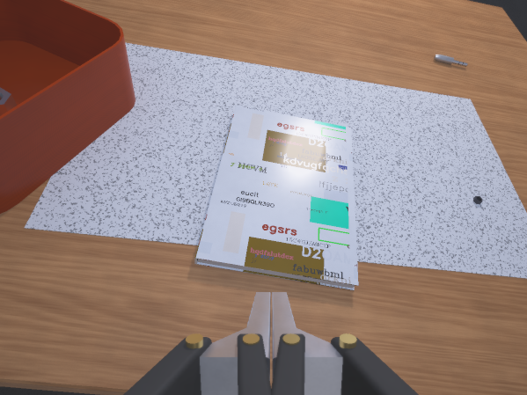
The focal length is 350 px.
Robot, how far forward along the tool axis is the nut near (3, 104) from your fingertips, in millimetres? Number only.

298

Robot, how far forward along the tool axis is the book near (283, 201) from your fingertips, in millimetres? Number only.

265

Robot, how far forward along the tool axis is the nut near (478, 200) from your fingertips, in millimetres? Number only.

334

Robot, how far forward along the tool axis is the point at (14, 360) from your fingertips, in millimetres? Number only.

123

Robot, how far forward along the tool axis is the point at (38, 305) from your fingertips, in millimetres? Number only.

156

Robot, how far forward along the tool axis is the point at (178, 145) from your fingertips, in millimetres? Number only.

321

